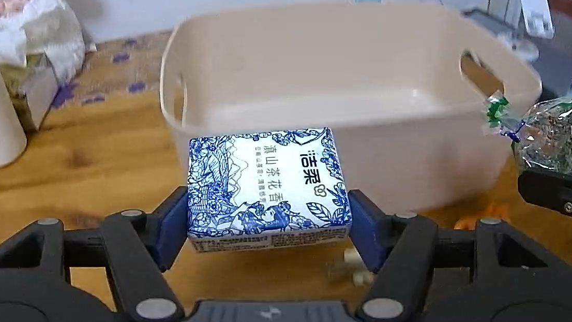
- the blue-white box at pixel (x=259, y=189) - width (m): 0.060
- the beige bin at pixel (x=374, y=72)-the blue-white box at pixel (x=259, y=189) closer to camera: blue-white box
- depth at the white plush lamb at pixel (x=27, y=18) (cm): 42.7
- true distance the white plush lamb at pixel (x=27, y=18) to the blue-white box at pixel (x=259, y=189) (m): 0.450
